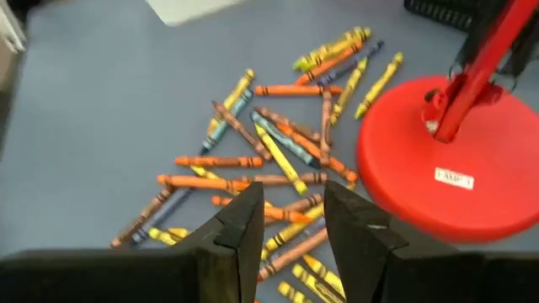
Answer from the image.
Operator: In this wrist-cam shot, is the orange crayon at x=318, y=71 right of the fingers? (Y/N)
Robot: Y
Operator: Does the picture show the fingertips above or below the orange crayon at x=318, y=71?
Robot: below
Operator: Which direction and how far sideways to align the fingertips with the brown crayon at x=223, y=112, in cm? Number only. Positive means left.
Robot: +5.9
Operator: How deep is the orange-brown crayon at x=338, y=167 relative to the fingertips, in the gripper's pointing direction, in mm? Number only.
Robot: 130
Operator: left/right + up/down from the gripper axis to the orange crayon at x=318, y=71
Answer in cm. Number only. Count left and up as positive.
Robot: [-4.2, +3.3]
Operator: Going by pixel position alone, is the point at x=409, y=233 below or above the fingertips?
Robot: below
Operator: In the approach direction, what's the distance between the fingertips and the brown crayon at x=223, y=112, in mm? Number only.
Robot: 183
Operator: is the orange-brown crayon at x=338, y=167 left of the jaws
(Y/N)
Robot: N
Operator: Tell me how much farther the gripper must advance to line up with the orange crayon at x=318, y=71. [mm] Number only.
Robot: 215
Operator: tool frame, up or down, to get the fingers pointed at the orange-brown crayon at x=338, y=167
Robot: down
